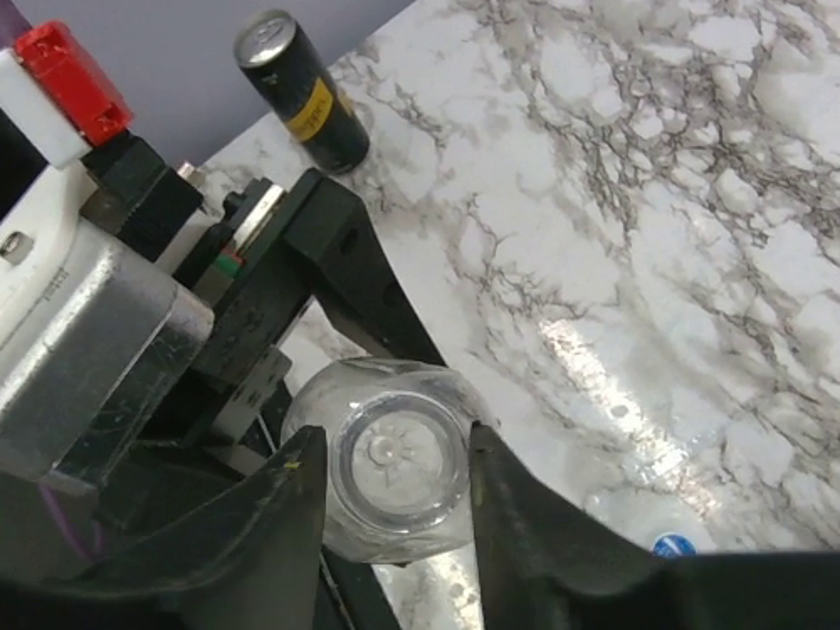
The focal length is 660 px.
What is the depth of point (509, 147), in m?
0.557
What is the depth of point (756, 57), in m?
0.504
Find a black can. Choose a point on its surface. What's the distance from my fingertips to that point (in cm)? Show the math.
Where the fingertips would meet: at (397, 438), depth: about 14.9 cm
Black can: at (276, 54), depth: about 48.2 cm
Ahead = object depth - fingertip depth = 48.2 - 14.9 = 33.3 cm
Right of the fingertips: about -10.3 cm
Down from the fingertips: about -23.8 cm
Total distance = sqrt(ahead^2 + right^2 + down^2) = sqrt(33.3^2 + (-10.3)^2 + (-23.8)^2) = 42.2 cm
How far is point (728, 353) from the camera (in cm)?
43.3
